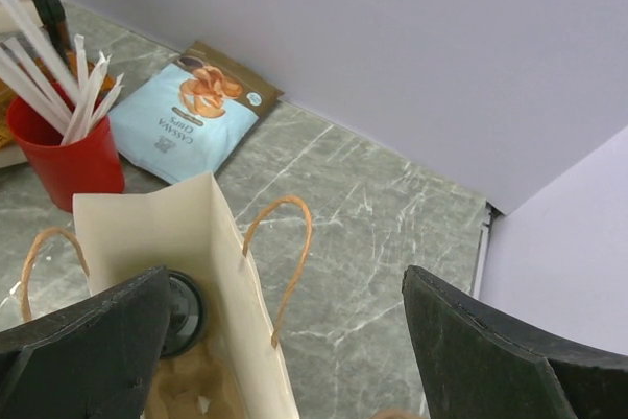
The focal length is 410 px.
Prompt: Figure out whether the paper bag at (179,227) lies left or right of the hand.
Options: left | right
Response: left

Prompt: how far ahead of the gripper tips is the paper bag at (179,227) along its axis
Options: 6.1 centimeters | 10.0 centimeters | 16.3 centimeters | 26.6 centimeters
Response: 16.3 centimeters

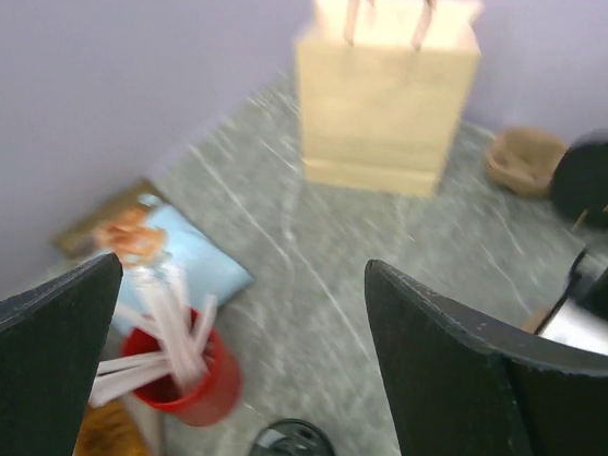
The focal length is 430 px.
Prompt: Figure out whether the paper bag at (385,68) lies left or right of the hand.
Options: right | left
Response: right

Prompt: how far ahead of the gripper tips is the paper bag at (385,68) along its axis
Options: 19.2 centimeters | 38.1 centimeters | 4.8 centimeters | 9.6 centimeters
Response: 38.1 centimeters

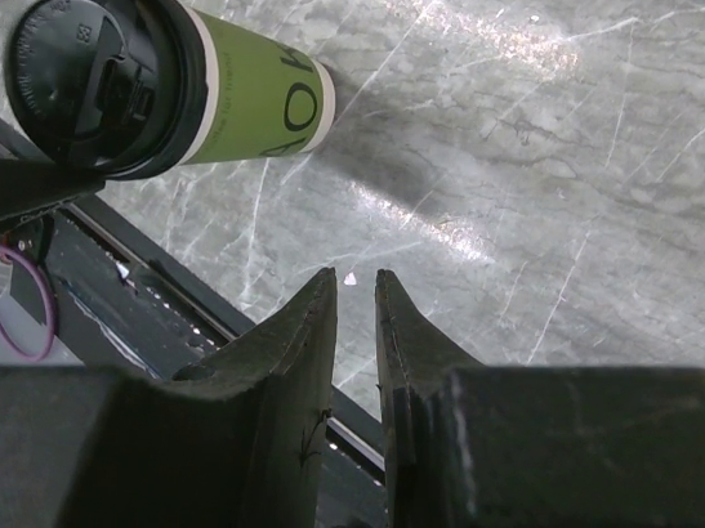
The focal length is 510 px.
Prompt: Figure out whether the black lid lies left or right of the hand.
Options: left | right
Response: left

Prompt: how far ahead of the gripper tips is the black lid along its axis
Options: 4.5 centimeters | 16.3 centimeters | 8.6 centimeters | 31.0 centimeters
Response: 8.6 centimeters

